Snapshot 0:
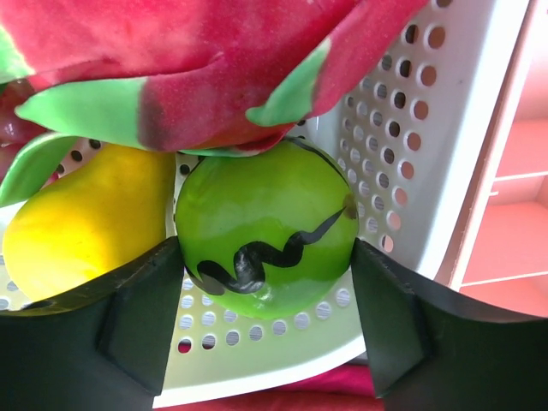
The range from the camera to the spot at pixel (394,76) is 12.9cm.
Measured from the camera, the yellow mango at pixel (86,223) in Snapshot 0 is 12.1cm away.
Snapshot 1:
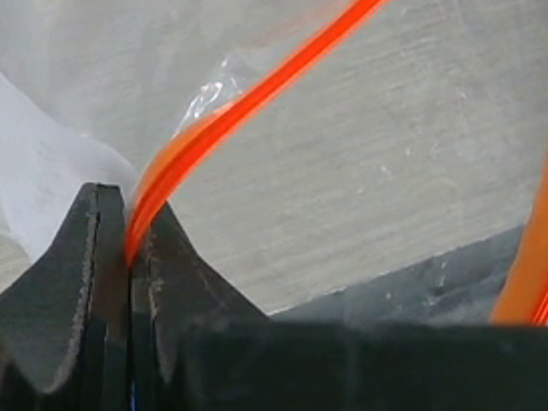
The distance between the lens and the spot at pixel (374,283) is 46.0cm.
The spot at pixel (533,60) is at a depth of 43.8cm.
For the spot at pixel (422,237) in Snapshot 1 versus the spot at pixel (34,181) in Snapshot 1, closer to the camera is the spot at pixel (34,181) in Snapshot 1.
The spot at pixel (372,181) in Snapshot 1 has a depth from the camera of 42.6cm.
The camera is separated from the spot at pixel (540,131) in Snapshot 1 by 46.3cm.
